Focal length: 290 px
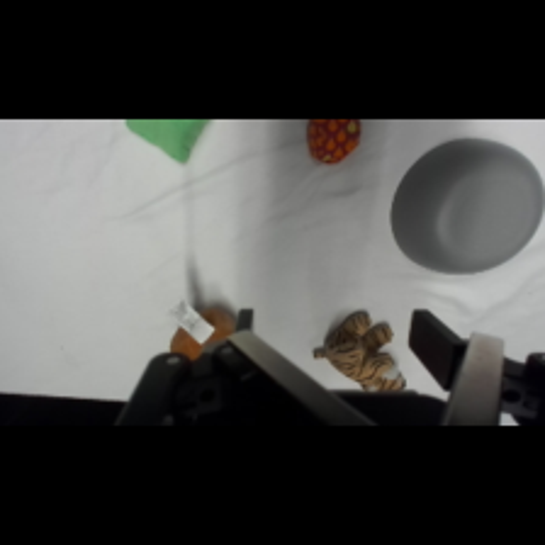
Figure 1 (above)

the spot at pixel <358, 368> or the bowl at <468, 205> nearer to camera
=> The bowl at <468, 205>.
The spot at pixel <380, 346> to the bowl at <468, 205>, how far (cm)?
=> About 22.1 cm.
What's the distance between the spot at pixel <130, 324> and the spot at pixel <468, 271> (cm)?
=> About 49.0 cm.
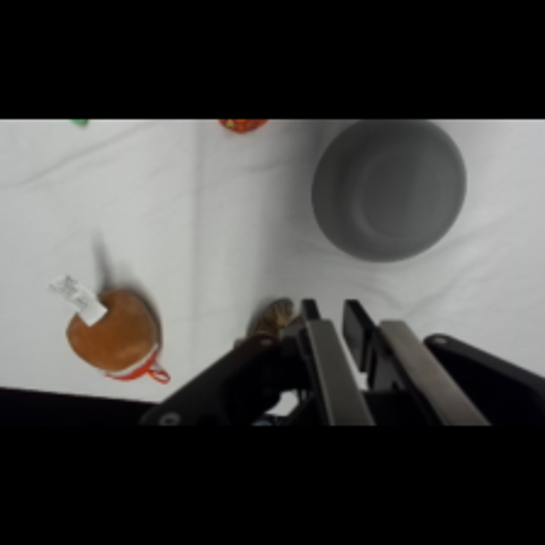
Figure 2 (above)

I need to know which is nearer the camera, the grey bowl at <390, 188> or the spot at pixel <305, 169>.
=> The grey bowl at <390, 188>.
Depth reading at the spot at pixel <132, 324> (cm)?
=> About 37.0 cm.
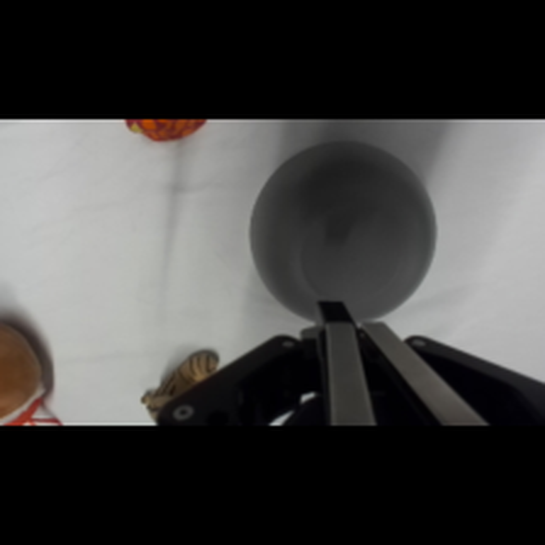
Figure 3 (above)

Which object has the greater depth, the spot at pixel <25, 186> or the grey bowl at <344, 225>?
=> The spot at pixel <25, 186>.
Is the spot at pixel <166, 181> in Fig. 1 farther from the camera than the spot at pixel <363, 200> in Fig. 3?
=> Yes.
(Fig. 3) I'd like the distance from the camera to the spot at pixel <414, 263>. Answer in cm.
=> About 23.5 cm.
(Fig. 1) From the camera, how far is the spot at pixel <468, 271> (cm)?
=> About 36.9 cm.
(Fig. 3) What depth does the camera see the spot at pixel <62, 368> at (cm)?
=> About 33.9 cm.
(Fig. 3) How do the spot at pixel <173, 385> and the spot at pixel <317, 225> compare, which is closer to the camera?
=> The spot at pixel <317, 225>.
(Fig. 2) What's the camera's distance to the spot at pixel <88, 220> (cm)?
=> About 38.1 cm.
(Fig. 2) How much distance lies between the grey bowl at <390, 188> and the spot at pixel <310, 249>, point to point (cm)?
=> About 12.3 cm.
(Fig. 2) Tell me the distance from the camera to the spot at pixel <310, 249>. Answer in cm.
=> About 38.4 cm.
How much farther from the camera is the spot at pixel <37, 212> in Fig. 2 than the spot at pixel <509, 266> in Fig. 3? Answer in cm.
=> 8.4 cm.
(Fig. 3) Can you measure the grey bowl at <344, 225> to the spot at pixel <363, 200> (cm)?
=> About 2.2 cm.
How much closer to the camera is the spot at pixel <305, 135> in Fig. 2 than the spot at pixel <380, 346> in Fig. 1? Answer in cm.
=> 9.6 cm.
